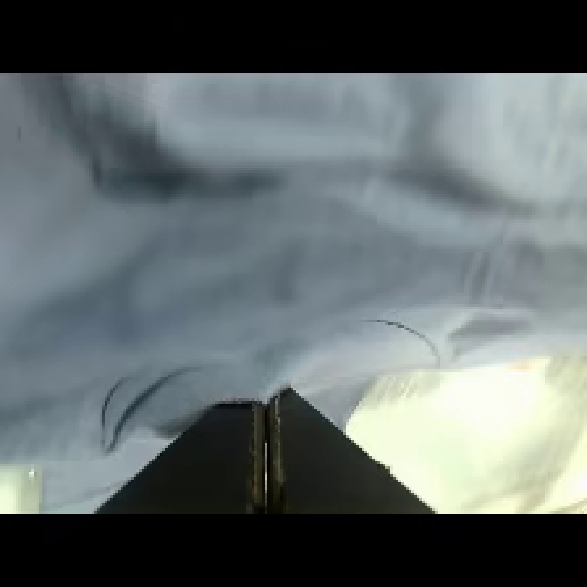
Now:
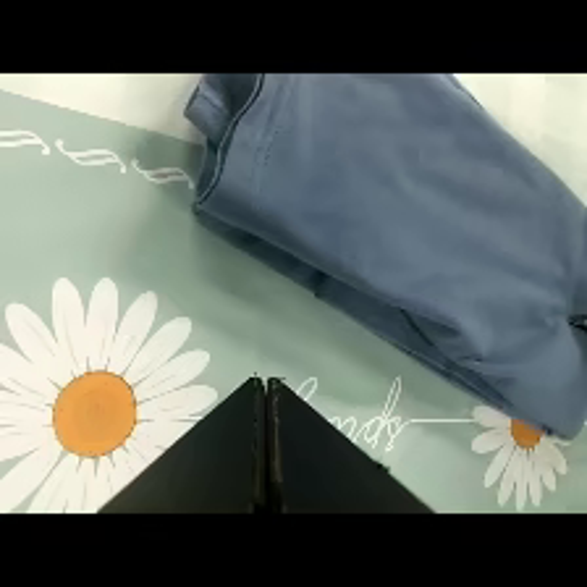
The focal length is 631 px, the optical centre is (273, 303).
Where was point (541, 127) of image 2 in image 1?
out of view
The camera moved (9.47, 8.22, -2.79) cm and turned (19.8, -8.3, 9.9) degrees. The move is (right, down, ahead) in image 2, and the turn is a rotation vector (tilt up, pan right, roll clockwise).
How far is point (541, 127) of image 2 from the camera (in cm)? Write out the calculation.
Same point in image 1: out of view, so can't triangulate
Depth by eye: about 45.6 cm
